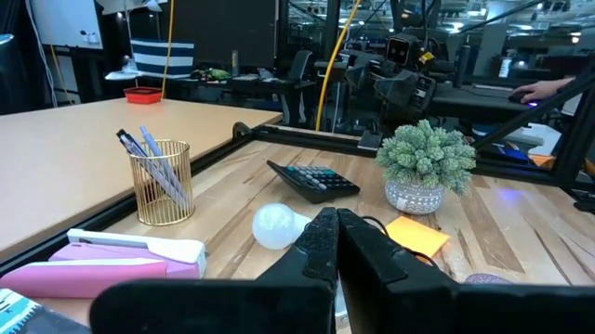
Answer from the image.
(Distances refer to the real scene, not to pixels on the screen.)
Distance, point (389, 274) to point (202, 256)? They're about 29.2 cm apart.
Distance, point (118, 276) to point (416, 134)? They're about 41.5 cm apart.
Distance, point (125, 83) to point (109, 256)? They're about 281.8 cm apart.
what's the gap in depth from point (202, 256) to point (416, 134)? Around 13.6 cm, I think.
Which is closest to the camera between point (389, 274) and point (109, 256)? Point (389, 274) is closest.
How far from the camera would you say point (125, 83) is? That's 263.0 cm.
